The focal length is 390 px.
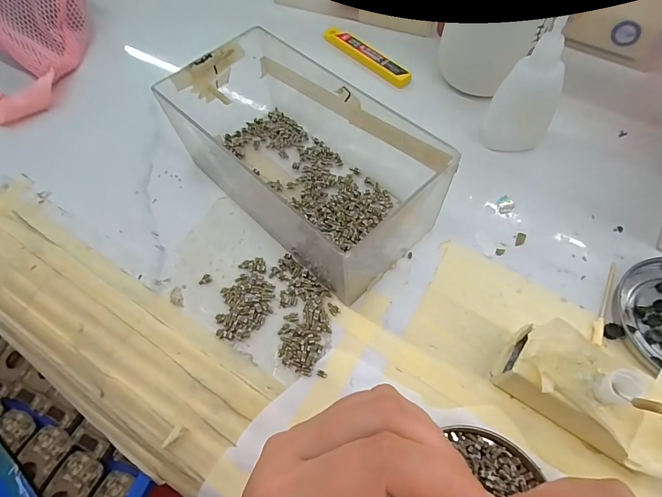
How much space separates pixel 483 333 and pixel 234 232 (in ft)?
0.580

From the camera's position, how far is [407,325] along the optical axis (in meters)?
0.237

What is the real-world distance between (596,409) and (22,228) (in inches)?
14.85

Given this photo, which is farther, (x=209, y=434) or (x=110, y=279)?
(x=110, y=279)

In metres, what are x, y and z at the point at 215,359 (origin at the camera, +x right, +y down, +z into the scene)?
(-0.068, 0.065, 0.228)

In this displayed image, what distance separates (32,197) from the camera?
302 millimetres

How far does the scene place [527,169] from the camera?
11.40 inches

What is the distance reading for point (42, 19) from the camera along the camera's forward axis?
0.379 metres

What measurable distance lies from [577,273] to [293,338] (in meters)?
0.183

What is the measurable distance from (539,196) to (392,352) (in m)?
0.156

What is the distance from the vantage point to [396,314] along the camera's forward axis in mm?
240

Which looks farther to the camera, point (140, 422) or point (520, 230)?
point (520, 230)

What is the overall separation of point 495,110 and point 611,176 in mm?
97

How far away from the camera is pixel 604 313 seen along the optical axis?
232mm

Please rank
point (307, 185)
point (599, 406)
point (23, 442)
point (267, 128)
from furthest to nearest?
point (23, 442) > point (267, 128) > point (307, 185) > point (599, 406)

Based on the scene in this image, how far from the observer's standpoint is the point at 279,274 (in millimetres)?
256

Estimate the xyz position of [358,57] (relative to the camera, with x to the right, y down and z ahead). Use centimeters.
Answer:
(2.5, -17.4, 35.6)

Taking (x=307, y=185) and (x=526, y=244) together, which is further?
(x=307, y=185)

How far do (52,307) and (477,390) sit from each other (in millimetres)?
263

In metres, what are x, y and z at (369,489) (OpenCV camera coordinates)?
(0.011, 0.072, 0.116)

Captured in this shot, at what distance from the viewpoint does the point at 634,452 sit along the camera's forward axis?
0.168m

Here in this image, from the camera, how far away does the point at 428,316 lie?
0.783 ft

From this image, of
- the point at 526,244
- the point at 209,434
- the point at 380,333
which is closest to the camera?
the point at 209,434
